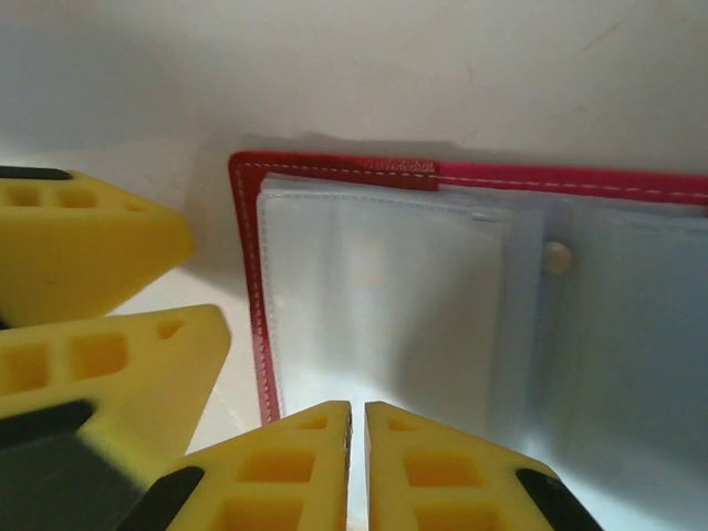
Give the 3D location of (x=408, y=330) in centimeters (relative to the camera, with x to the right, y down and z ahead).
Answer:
(1.3, 1.5, 10.0)

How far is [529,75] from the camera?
72 millimetres

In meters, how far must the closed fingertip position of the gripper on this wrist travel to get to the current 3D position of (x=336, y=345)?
0.03

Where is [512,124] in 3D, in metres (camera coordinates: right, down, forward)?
(0.028, -0.025, 0.076)

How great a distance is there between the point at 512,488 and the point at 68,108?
181 mm

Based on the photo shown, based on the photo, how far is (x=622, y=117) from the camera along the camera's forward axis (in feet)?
0.22

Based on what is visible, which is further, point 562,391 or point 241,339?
point 241,339

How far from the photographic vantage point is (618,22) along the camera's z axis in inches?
2.49

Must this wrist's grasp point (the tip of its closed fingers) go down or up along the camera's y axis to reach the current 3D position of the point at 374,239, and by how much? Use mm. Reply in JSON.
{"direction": "up", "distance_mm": 39}

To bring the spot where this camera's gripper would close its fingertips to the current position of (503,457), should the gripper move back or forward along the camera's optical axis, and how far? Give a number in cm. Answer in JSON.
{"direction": "back", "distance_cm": 2.7}

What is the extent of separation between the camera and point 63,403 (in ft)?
0.24

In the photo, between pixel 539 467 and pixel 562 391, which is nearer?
pixel 539 467

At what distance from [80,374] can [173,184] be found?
69mm

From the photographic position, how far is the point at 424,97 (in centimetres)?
8.3

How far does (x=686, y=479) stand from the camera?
0.255 ft

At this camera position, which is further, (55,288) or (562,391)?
(55,288)

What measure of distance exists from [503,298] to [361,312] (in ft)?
0.12

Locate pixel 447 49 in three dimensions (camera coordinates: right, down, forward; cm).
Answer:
(1.7, -3.9, 7.8)

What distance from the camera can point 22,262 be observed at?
4.37 inches

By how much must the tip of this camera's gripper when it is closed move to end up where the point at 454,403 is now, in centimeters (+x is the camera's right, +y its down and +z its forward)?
(2.2, -0.2, 0.6)

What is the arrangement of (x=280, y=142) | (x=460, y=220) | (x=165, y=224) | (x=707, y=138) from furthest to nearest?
(x=165, y=224) → (x=280, y=142) → (x=460, y=220) → (x=707, y=138)

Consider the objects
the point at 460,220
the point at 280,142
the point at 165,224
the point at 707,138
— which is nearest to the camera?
the point at 707,138

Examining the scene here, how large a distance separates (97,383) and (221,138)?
0.07 metres

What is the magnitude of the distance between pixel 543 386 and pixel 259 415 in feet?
0.34

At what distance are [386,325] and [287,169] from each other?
0.04 m

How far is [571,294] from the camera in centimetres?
7.9

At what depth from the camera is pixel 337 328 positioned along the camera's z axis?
4.42 inches
